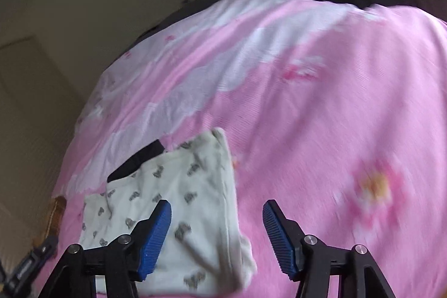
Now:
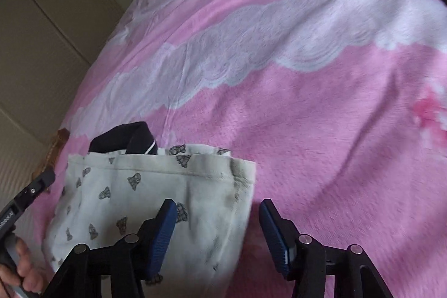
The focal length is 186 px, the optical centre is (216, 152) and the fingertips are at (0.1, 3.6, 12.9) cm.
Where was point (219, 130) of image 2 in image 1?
[201, 129]
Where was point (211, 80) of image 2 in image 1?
[188, 112]
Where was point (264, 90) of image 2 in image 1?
[217, 104]
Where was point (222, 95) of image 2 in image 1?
[197, 115]
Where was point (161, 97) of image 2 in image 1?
[156, 134]
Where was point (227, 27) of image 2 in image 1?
[189, 83]
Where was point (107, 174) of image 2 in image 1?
[134, 183]
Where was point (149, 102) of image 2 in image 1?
[147, 141]
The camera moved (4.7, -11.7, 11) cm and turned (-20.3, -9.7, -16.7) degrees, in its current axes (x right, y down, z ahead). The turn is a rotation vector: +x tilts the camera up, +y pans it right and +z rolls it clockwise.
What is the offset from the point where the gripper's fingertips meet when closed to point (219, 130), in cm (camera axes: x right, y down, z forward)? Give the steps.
In image 1: (201, 129)
Lens distortion: small
With the camera's turn undone = (201, 129) rotated by (20.3, 9.7, 16.7) degrees = (251, 57)
Disparity in y = 57 − 130 = -73 px
Pixels from centre = 57 − 152 = -95 px
Depth = (focal length × move down − pixels from centre × move ahead) / disparity = (186 × (-11.7) − (-95) × 11) / (-73) = (-2176.2 − (-1045)) / (-73) = -1131.2 / (-73) = 15.5 cm
Right of the camera = (x − centre x) × depth / focal length = (219 − 216) × 15.5 / 186 = 0.2 cm
Down from the camera = (y − centre y) × depth / focal length = (130 − 152) × 15.5 / 186 = -1.8 cm
Offset = (right, down, depth) − fingertips = (0.2, -1.8, 15.5) − (0.1, 3.6, 12.9) = (0.1, -5.4, 2.6) cm
Would the fingertips close on that exact spot? no
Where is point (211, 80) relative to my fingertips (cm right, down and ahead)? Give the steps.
In image 1: (188, 112)
Lens distortion: small
With the camera's turn undone = (188, 112) rotated by (20.3, 9.7, 16.7) degrees = (243, 32)
Disparity in y = 32 − 80 = -48 px
Pixels from centre = 32 − 152 = -120 px
Depth = (focal length × move down − pixels from centre × move ahead) / disparity = (186 × (-11.7) − (-120) × 11) / (-48) = (-2176.2 − (-1320)) / (-48) = -856.2 / (-48) = 17.8 cm
Right of the camera ≈ -0.5 cm
Down from the camera ≈ -7.3 cm
Offset = (right, down, depth) − fingertips = (-0.5, -7.3, 17.8) − (0.1, 3.6, 12.9) = (-0.6, -10.9, 4.9) cm
Would the fingertips close on that exact spot? no
